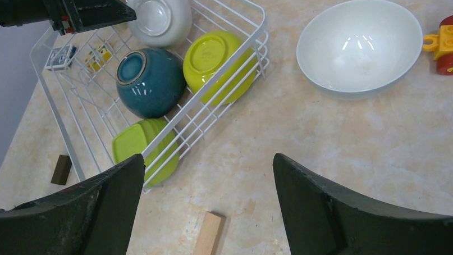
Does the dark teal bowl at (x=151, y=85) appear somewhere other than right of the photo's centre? yes
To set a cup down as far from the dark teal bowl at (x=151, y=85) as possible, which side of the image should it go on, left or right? right
